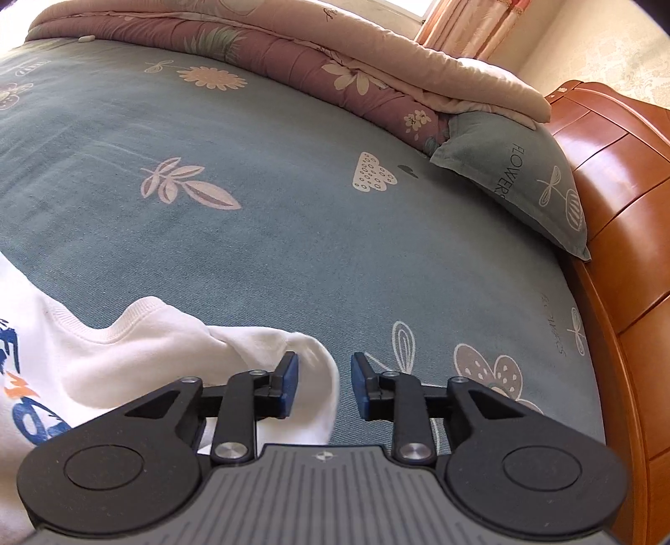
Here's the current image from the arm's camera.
From the camera's viewpoint, the closer of the spot at pixel [252, 216] and the spot at pixel [481, 76] is the spot at pixel [252, 216].
The spot at pixel [352, 144] sits 50.4 centimeters from the camera.
The spot at pixel [547, 283] is at a depth of 50.6 centimeters.
The photo places the spot at pixel [407, 153] at a depth of 58.3 centimeters.
The depth of the spot at pixel [405, 157] is 56.5 centimeters.
The distance between the camera and the spot at pixel [515, 251] comes out to 51.5 centimeters.
